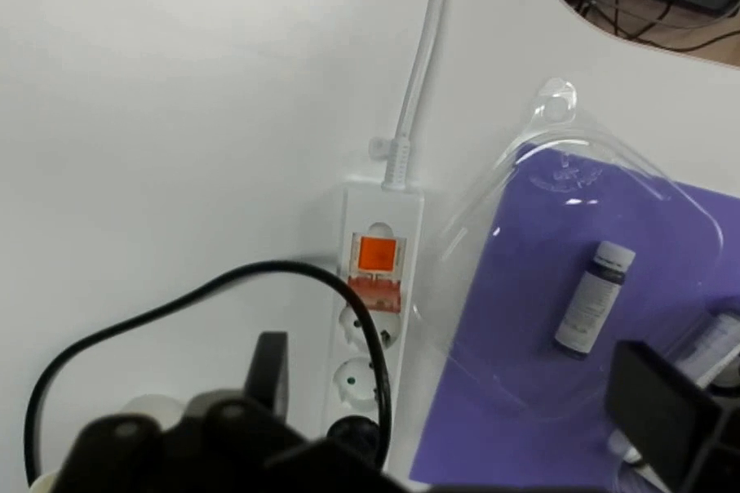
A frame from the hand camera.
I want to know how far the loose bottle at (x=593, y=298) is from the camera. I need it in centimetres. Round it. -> 38
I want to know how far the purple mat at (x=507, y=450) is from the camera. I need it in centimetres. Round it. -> 45
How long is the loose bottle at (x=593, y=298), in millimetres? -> 76
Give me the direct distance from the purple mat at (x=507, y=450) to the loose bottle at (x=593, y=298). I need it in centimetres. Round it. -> 14
